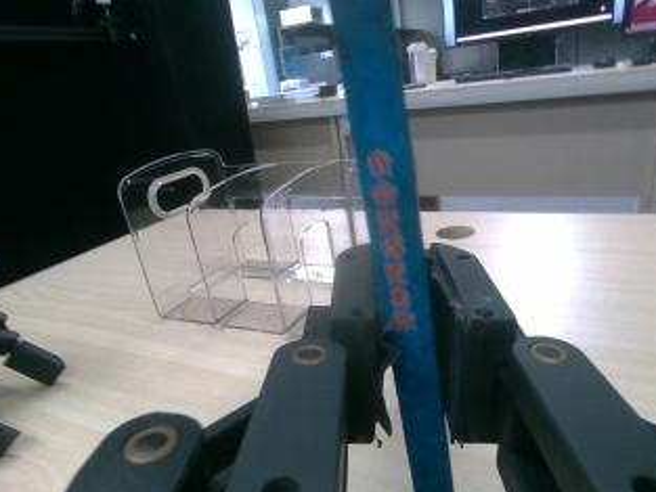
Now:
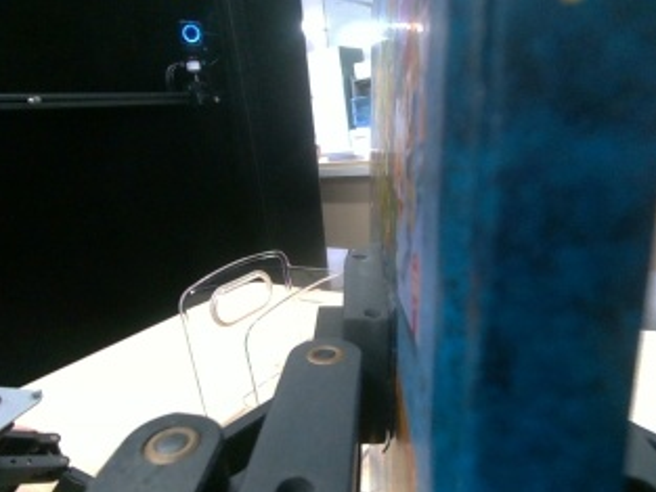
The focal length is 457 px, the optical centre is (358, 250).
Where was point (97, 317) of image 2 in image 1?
[23, 271]
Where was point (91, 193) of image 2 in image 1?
[0, 138]
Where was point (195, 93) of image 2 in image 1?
[108, 29]
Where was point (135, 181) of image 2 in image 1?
[49, 125]
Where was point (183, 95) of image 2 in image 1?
[94, 31]
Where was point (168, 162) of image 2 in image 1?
[85, 105]
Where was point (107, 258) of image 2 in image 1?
[27, 209]
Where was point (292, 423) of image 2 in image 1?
on the gripper
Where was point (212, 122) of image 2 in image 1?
[131, 62]
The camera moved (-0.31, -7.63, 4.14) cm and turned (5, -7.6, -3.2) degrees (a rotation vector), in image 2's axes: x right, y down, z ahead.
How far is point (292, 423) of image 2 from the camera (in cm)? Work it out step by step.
Match in image 1: it moves with the camera, so can't triangulate
Estimated depth ~ 6.0 cm
